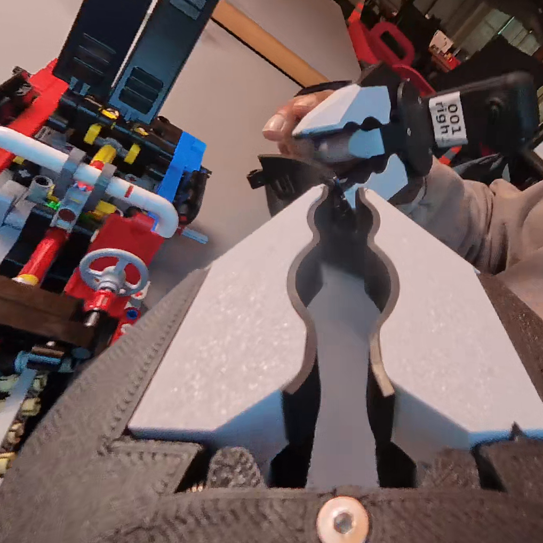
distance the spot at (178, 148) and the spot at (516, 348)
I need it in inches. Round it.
That's roughly 9 in.
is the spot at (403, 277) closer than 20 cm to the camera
yes
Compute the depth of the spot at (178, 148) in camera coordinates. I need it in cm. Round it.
The camera is 26 cm from the spot at (178, 148).
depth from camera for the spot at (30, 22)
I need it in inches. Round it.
About 14 in.
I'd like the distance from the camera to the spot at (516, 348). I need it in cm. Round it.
Estimated at 7 cm.
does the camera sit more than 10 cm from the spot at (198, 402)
no
